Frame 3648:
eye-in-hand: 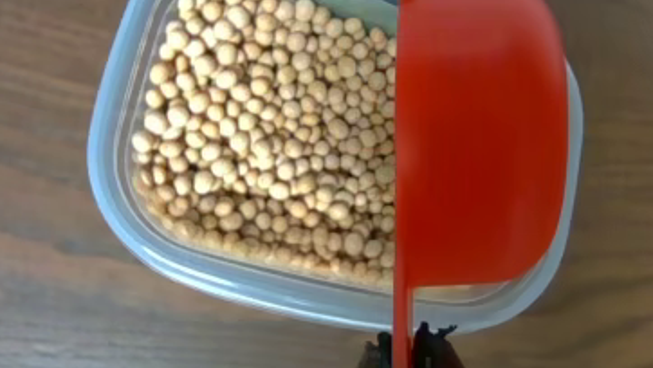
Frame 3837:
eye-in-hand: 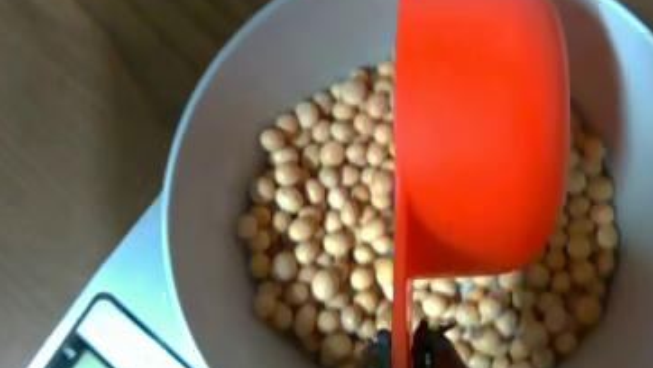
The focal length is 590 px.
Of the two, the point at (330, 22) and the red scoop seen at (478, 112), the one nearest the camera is the red scoop seen at (478, 112).
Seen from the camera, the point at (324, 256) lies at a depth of 15.9 cm.
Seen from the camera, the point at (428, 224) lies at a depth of 9.5 cm.
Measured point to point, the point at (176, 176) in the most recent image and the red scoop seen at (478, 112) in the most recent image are 7.4 cm apart.
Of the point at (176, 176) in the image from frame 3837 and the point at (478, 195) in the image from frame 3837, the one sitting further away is the point at (176, 176) in the image from frame 3837.
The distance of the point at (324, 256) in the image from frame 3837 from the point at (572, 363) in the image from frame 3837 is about 6.9 cm.
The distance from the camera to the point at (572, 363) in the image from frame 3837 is 14.1 cm.
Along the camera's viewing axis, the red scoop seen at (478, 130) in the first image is 9.0 cm out.
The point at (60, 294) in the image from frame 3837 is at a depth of 22.8 cm.
